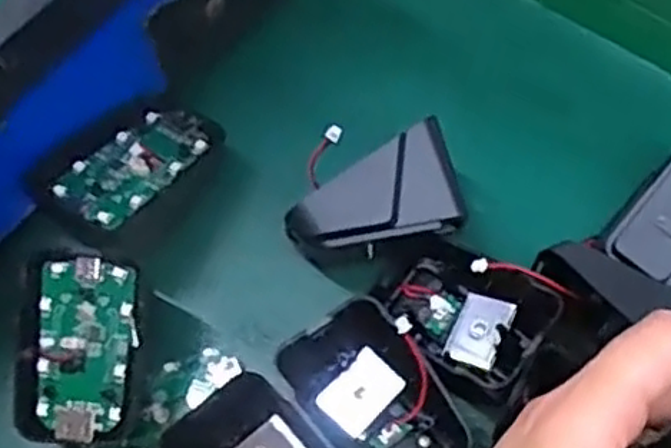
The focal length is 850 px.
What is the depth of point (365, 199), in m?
0.31
